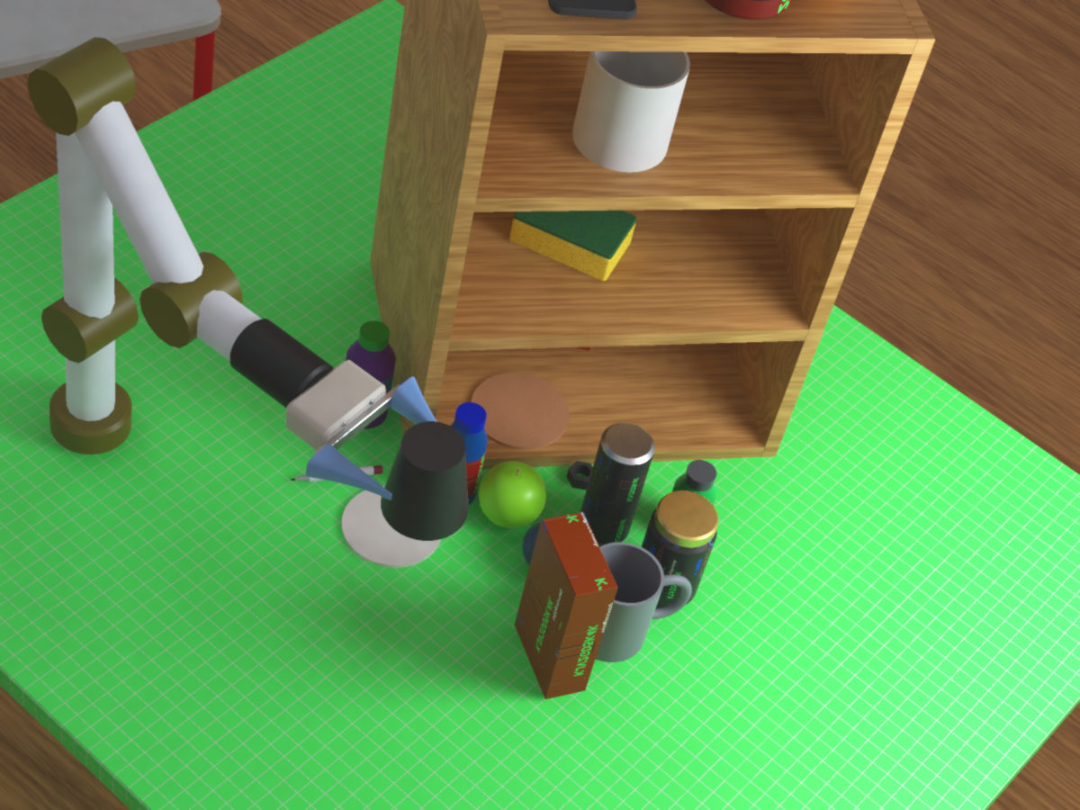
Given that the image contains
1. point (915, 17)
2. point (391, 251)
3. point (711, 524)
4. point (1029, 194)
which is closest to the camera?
point (915, 17)

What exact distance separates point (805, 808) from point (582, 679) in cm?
23.6

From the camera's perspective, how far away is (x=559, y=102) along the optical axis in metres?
1.86

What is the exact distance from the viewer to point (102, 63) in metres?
1.66

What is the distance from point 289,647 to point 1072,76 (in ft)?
8.64

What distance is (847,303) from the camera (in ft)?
11.22

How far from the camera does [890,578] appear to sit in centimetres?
202.9

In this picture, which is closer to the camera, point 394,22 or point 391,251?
point 391,251

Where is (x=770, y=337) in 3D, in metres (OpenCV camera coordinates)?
(0.228, -0.066, 1.967)

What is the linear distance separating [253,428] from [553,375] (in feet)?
1.06

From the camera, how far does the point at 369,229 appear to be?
7.374 feet

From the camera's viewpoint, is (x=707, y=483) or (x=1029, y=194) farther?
(x=1029, y=194)

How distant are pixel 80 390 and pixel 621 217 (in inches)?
21.82

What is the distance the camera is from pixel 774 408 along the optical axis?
6.785 feet

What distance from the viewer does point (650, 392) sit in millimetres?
2126

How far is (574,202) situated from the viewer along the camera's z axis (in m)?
1.77

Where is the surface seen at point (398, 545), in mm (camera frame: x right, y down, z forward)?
(-139, 138, 1950)
